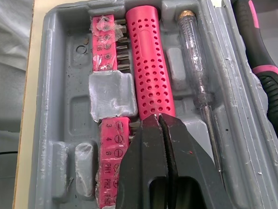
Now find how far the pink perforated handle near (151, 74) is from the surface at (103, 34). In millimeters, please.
42 mm

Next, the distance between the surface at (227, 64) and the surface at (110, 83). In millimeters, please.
67 mm

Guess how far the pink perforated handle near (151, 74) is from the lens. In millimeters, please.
109 mm

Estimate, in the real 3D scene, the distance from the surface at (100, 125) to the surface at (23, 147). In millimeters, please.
59 mm

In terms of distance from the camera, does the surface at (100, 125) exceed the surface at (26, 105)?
No

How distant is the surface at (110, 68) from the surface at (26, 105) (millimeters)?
66 mm

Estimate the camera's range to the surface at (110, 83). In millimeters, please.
107 mm

